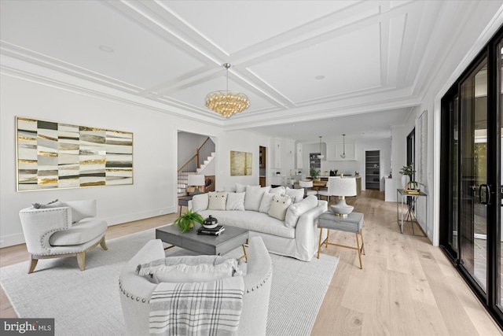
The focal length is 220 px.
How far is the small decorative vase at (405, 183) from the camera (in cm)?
473.4
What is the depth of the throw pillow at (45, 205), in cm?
289.1
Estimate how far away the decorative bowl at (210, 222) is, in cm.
275.8
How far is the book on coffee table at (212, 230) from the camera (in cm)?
270.8
